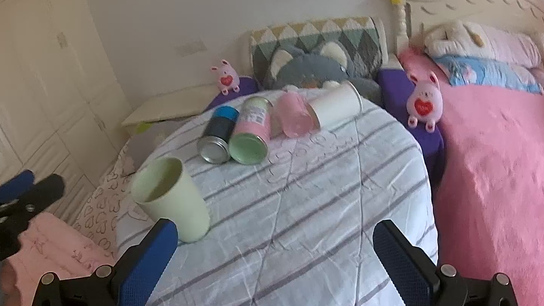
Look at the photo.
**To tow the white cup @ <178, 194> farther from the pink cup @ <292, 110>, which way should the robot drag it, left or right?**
Left.

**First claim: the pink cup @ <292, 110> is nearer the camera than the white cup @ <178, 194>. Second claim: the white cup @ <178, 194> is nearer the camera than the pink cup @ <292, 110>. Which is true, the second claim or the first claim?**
The second claim.

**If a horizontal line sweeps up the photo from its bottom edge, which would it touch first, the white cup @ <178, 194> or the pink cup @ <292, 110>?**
The white cup.

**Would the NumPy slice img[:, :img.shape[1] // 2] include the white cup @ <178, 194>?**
Yes.

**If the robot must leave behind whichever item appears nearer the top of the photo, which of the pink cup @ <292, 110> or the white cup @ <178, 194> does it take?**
The white cup.

